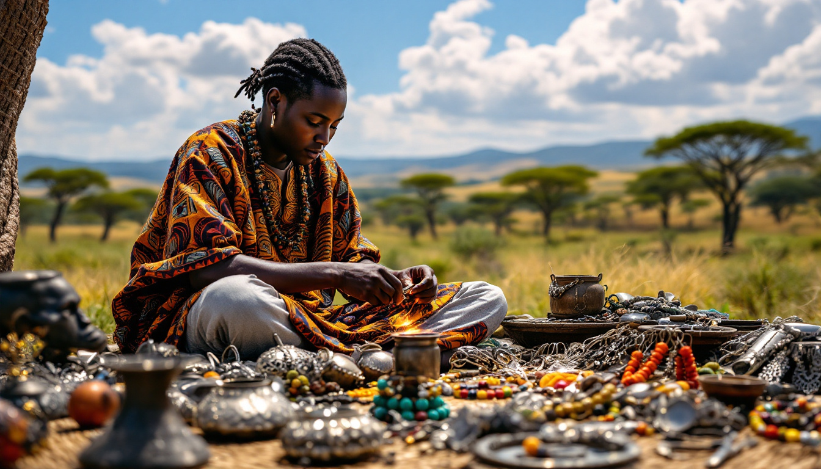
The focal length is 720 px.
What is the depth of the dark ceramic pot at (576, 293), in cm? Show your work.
Opposite edges: (549, 295), (604, 295)
True size: about 36.0 cm
Apparent size = 604 - 549 = 55 px
Distance = focal length * true size / apparent size = 720 * 36.0 / 55 = 471.3 cm
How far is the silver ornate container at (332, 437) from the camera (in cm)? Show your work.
Opposite edges: (280, 439), (384, 427)
True size: about 31.7 cm
Apparent size = sqrt((384 - 280)^2 + (439 - 427)^2) = 105 px
Distance = focal length * true size / apparent size = 720 * 31.7 / 105 = 217.4 cm
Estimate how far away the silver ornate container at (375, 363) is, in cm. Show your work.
Opposite edges: (352, 355), (393, 356)
True size: about 20.5 cm
Apparent size = sqrt((393 - 352)^2 + (356 - 355)^2) = 41 px
Distance = focal length * true size / apparent size = 720 * 20.5 / 41 = 360.0 cm
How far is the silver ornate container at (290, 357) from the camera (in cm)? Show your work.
Opposite edges: (263, 352), (307, 374)
True size: about 22.8 cm
Apparent size = sqrt((307 - 263)^2 + (374 - 352)^2) = 49 px
Distance = focal length * true size / apparent size = 720 * 22.8 / 49 = 335.0 cm
